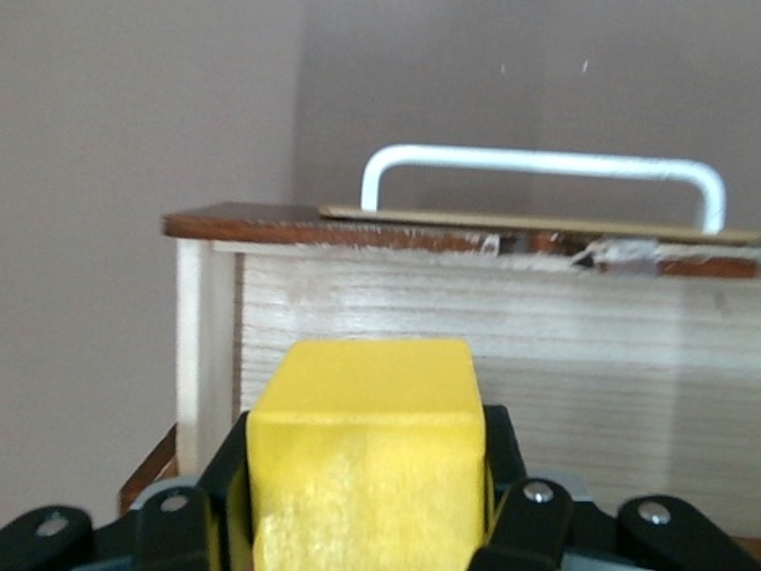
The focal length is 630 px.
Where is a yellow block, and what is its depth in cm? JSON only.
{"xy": [365, 429], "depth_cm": 13.0}
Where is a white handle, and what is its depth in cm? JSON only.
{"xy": [614, 166], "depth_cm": 28.4}
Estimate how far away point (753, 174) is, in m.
0.429
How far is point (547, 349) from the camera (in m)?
0.332
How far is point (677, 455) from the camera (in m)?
0.337
